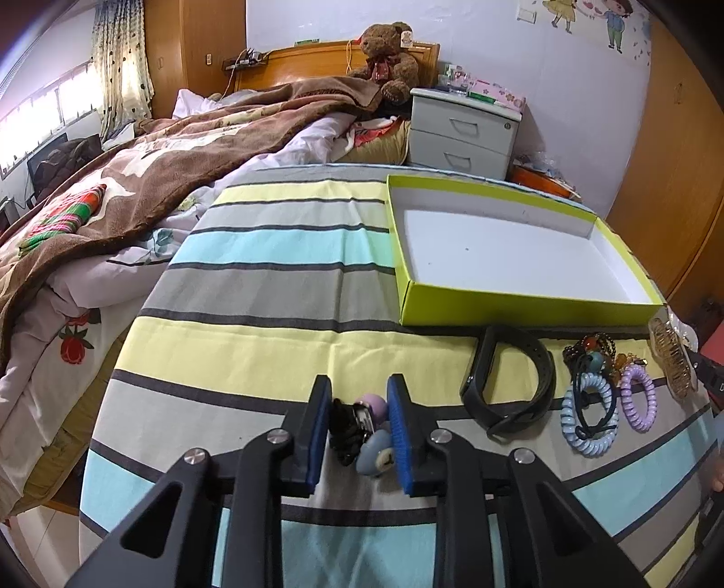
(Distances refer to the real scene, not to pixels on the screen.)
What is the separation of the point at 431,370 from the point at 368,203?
18.0 centimetres

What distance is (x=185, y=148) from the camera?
632 mm

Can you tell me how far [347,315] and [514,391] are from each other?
0.109 m

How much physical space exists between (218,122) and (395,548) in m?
1.297

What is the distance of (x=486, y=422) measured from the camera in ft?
0.389

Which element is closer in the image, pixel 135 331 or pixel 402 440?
pixel 402 440

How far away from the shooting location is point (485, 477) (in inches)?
2.49

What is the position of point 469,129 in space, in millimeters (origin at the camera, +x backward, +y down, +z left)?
(-761, -633, -390)

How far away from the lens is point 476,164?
84.6 centimetres

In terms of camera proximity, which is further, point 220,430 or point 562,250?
point 562,250

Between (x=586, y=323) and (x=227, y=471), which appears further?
(x=586, y=323)

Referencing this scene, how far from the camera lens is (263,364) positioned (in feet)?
0.469

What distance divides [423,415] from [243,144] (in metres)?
0.782

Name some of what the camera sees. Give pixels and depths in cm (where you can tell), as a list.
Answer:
- brown blanket [150,181]: 42.1 cm
- bead bracelet [588,348]
- blue coil tie [588,416]
- purple coil tie [638,398]
- black wristband [512,385]: 13.8 cm
- striped cloth [272,290]: 17.9 cm

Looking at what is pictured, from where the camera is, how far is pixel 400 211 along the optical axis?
0.813 ft

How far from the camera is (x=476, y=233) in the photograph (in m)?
0.231

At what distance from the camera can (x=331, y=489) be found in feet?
0.339

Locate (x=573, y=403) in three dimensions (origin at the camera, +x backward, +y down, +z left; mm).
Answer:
(-118, 53, -124)
